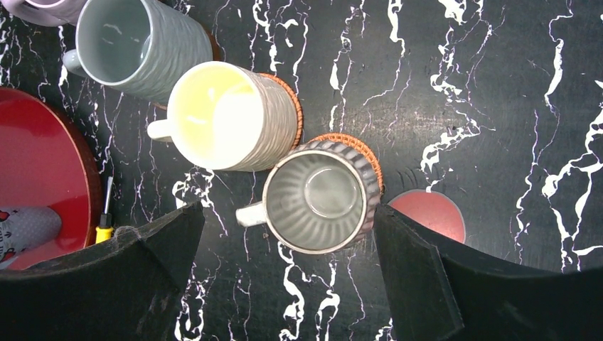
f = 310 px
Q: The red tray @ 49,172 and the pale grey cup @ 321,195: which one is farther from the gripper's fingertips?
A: red tray
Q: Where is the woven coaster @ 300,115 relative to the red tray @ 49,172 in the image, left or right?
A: right
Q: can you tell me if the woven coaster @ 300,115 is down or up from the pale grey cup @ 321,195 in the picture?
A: up
